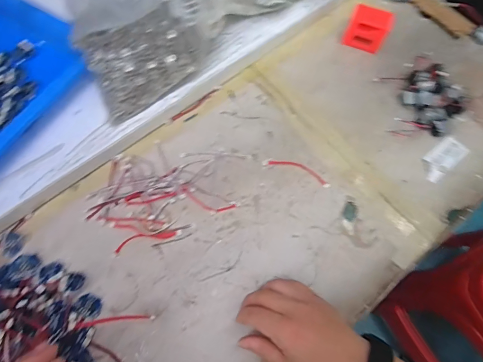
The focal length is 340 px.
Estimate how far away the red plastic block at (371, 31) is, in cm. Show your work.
Opposite edges: (375, 7), (362, 50)
Real span ≈ 6.3 cm
Span in the image = √((375 − 362)² + (50 − 7)²) = 45 px
Distance from the camera = focal length × real span / span in the image = 340 × 6.3 / 45 = 47.6 cm
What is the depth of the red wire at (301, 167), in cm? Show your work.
Opposite edges: (263, 161), (329, 185)
Real span ≈ 8.9 cm
Span in the image = √((329 − 263)² + (185 − 161)²) = 70 px
Distance from the camera = focal length × real span / span in the image = 340 × 8.9 / 70 = 43.2 cm
